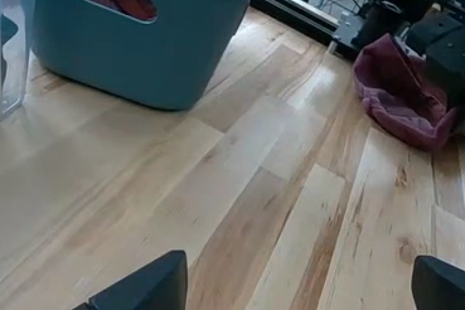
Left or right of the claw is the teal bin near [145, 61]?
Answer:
Going by the photo, left.
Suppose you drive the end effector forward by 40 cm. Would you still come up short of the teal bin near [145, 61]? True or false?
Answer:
false
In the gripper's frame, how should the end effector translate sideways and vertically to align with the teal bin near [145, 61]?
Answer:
It's 12.0 cm left and 5.3 cm up in the gripper's frame.
